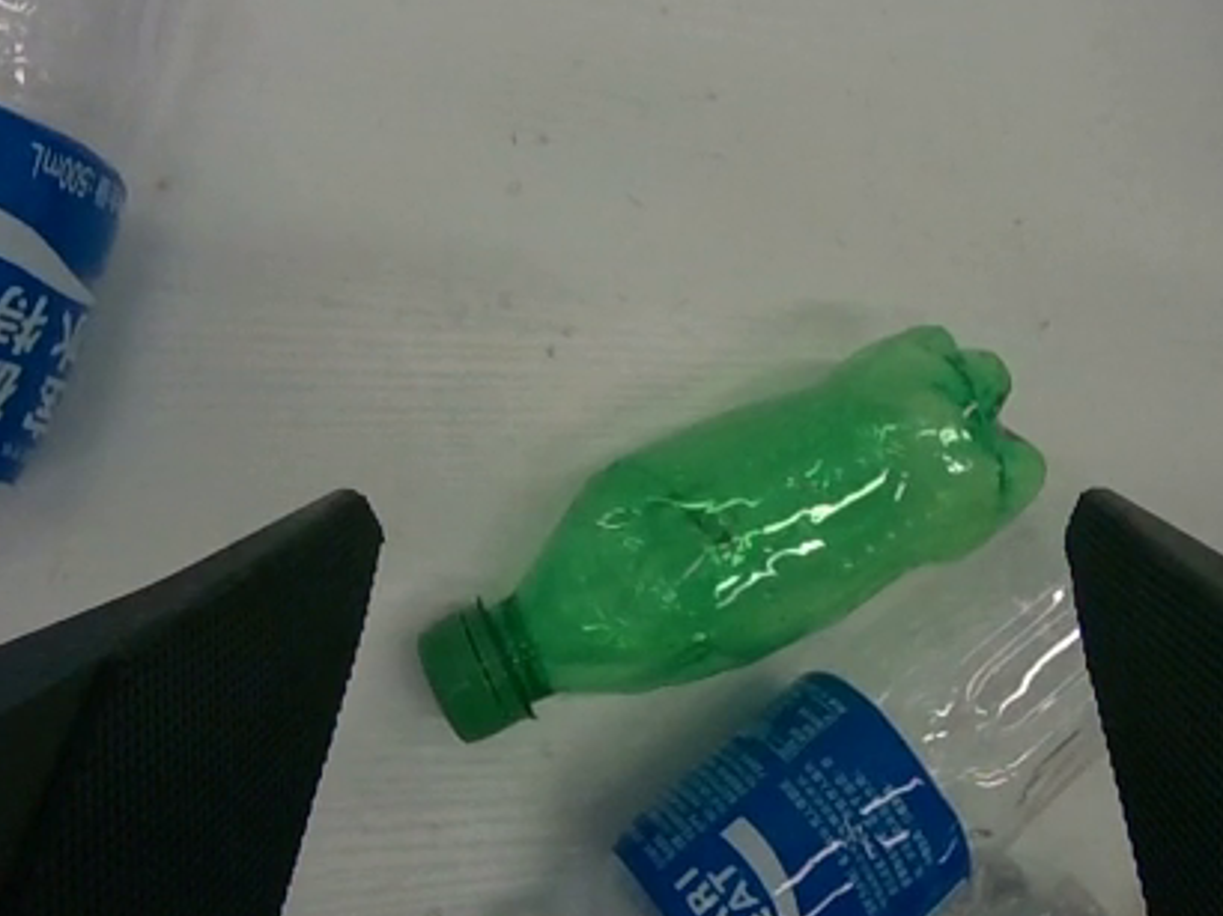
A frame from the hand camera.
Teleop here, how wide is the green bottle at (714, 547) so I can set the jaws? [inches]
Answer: The green bottle at (714, 547): about 2.3 in.
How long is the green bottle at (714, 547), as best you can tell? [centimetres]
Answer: I'd guess 15.3 cm.
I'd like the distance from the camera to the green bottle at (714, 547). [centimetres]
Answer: Roughly 28.3 cm.
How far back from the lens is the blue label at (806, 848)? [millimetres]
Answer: Looks like 263 mm.
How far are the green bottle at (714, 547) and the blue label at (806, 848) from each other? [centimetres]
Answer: The distance is about 7.2 cm.
